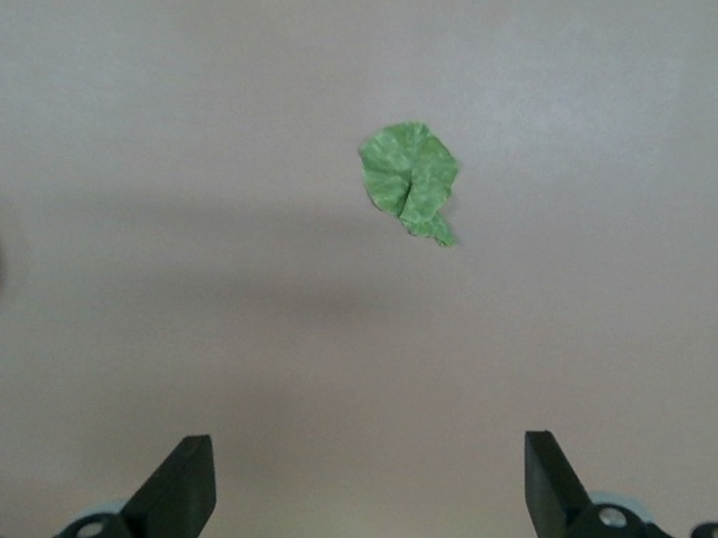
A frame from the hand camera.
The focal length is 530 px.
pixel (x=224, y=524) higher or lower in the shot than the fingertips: lower
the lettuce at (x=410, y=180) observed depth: 586 mm
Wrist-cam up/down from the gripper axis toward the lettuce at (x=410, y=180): up
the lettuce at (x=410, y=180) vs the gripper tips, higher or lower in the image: higher
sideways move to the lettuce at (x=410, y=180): 19 mm to the right
